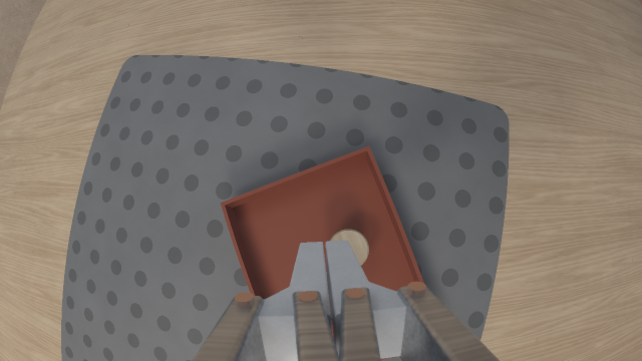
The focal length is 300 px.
What is the depth value of the tray at <317, 217>? In mm, please.
211 mm.

Any idea how far the cylinder at <355, 243> is from pixel <627, 129>? In mm, please.
337 mm.

Give me the range from the camera to pixel <201, 289>. In mm, please.
208 mm.

Which one is less deep in the scene, the cylinder at <355, 243> or pixel <188, 61>?
The cylinder at <355, 243>.

how far away is the tray at <317, 217> from pixel <450, 224>
In mm, please.
98 mm.

Need depth of pixel <450, 224> from the camera. In mm, please.
206 mm.

How far apart are pixel <316, 141> and pixel <616, 351> in real space, point to point? In mm, please.
375 mm.

Q: distance between pixel <201, 289> and pixel <134, 25>? In mm, please.
296 mm.

